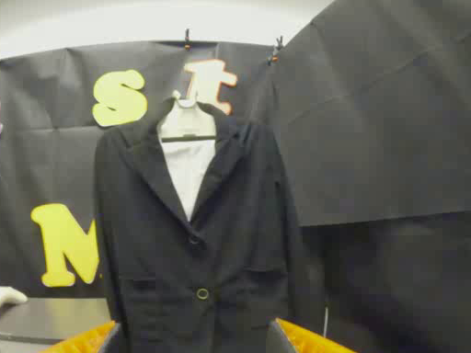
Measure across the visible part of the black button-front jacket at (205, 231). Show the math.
Actual size ≈ 42.5 cm
Endpoints: (100, 262), (292, 206)
Apparent size = √((292 − 100)² + (262 − 206)²) = 200 px
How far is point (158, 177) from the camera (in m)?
0.574
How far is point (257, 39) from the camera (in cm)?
103.1
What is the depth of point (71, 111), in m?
0.876
